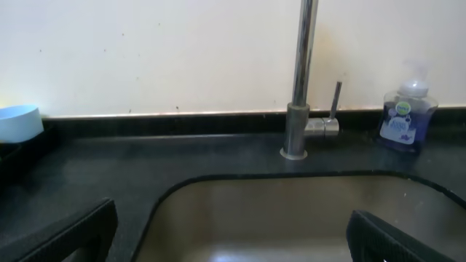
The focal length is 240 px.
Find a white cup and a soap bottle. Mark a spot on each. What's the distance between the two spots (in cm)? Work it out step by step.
White cup: at (22, 126), depth ≈ 39.0 cm
Soap bottle: at (410, 106), depth ≈ 35.7 cm
Offset across the image ≈ 61.8 cm
Depth offset = 39.0 − 35.7 = 3.3 cm
Total distance = √(offset across the image² + depth offset²) = √(61.8² + 3.3²) = 61.9 cm
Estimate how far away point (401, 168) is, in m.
0.34
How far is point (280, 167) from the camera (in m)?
0.35
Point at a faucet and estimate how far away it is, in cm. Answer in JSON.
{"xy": [304, 126], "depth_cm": 35.6}
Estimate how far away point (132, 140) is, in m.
0.44
